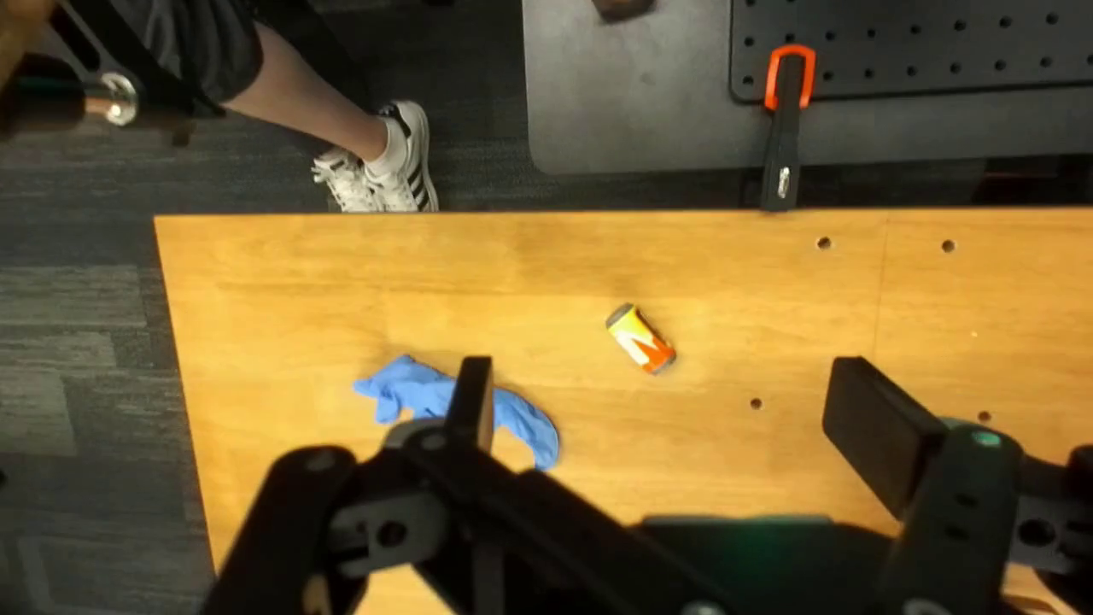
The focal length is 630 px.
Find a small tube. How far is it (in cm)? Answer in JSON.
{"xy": [640, 339], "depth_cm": 46.4}
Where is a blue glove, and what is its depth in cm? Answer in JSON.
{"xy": [414, 391], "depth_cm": 52.5}
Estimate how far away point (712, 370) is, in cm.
48.8
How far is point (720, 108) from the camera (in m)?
0.45
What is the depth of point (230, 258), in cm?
54.9
